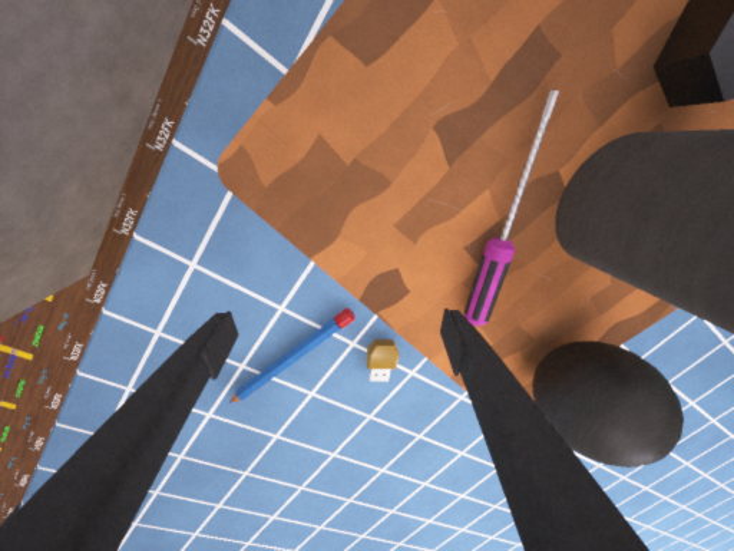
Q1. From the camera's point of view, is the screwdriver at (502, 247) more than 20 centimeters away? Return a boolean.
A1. false

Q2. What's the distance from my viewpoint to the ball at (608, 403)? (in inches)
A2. 5.4 inches

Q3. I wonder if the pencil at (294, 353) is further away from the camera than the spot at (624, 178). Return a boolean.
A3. true

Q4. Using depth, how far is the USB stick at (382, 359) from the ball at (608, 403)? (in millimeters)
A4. 115 millimeters

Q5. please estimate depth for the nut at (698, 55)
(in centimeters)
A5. 10.5 centimeters

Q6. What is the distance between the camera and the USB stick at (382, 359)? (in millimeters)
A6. 163 millimeters

